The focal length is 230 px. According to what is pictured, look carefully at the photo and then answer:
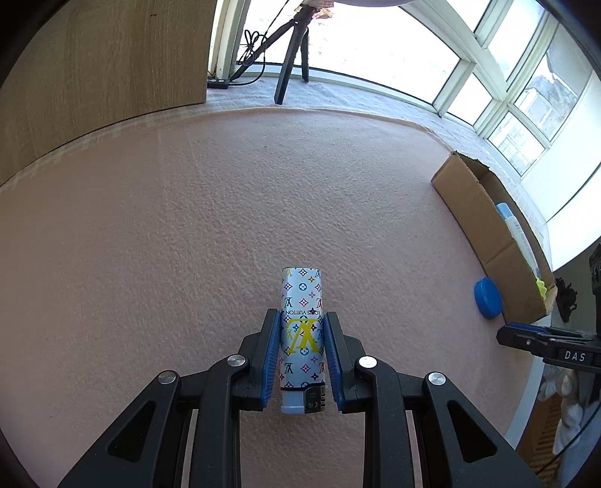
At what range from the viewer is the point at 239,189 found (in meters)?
0.186

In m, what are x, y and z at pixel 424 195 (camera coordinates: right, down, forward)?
(0.165, -0.082, 0.273)

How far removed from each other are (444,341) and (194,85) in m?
0.421

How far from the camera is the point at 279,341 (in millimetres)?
108

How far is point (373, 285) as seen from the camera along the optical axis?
173mm

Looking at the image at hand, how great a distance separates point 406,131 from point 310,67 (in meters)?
0.285

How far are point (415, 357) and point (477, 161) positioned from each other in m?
0.350

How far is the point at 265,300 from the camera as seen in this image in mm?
144

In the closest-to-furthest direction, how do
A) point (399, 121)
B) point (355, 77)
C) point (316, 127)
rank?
point (316, 127), point (399, 121), point (355, 77)

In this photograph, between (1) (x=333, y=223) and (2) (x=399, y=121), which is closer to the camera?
(1) (x=333, y=223)

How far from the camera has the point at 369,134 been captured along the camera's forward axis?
321 mm

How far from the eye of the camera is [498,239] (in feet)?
0.678

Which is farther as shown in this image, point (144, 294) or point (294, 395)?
point (144, 294)

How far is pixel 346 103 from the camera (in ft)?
1.293

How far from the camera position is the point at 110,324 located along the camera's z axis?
0.103 metres

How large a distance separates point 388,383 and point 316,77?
0.588 meters

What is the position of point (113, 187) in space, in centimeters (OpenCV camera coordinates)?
(-17.1, -6.2, 15.1)
